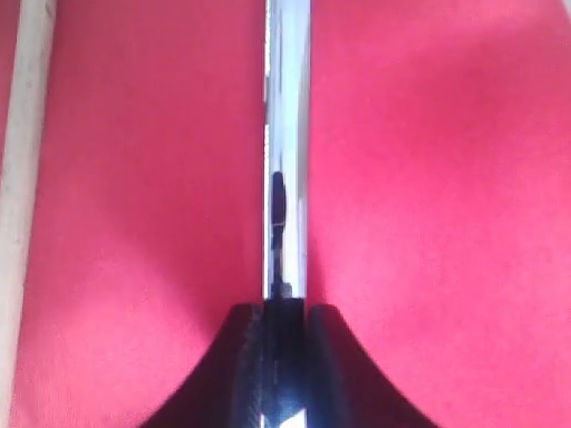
Q: Estimate depth: the spot at pixel 551,307. A rough figure will do.
A: 121 mm.
Q: Guess how far the spot at pixel 148,148 is from the lens. A rough figure will do.
A: 119 mm.
Q: Next, the distance between the spot at pixel 247,295 and the spot at pixel 484,233. A rough figure will do.
A: 53 mm.
Q: Let me check the distance from the spot at pixel 519,89 to the spot at pixel 413,299. A rough figure will do.
A: 51 mm.
Q: Compute the depth of the spot at pixel 191,136 in camera coordinates. A rough figure will do.
A: 119 mm.
